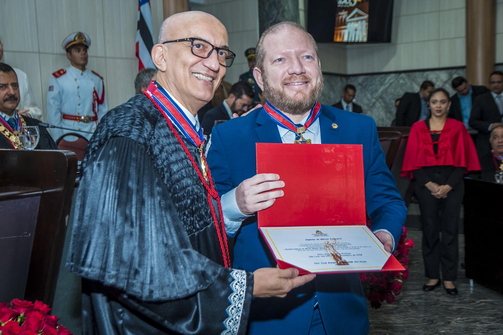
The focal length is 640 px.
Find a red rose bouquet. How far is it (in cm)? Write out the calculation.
Pixel: (388, 279)
Endpoints: (371, 305), (411, 239)
Size in the image = sqrt((411 - 371)^2 + (305 - 239)^2) = 77 px
Actual size: about 32.3 cm
Depth = focal length * actual size / size in the image = 640 * 32.3 / 77 = 268.5 cm
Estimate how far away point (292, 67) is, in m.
1.730
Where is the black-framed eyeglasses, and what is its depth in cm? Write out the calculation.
Pixel: (207, 50)
Endpoints: (163, 41), (233, 59)
Size in the image = sqrt((233 - 163)^2 + (59 - 41)^2) = 72 px
Actual size: about 17.1 cm
Depth = focal length * actual size / size in the image = 640 * 17.1 / 72 = 152.0 cm
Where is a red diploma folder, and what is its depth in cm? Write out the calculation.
Pixel: (319, 209)
Endpoints: (285, 144), (352, 272)
Size in the image = sqrt((352 - 285)^2 + (272 - 144)^2) = 144 px
Actual size: about 33.9 cm
Depth = focal length * actual size / size in the image = 640 * 33.9 / 144 = 150.7 cm
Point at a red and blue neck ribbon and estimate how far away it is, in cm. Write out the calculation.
Pixel: (175, 114)
Endpoints: (150, 83), (201, 144)
Size in the image = sqrt((201 - 150)^2 + (144 - 83)^2) = 80 px
Actual size: about 18.6 cm
Depth = focal length * actual size / size in the image = 640 * 18.6 / 80 = 148.8 cm
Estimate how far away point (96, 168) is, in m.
1.269
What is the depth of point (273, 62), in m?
1.759
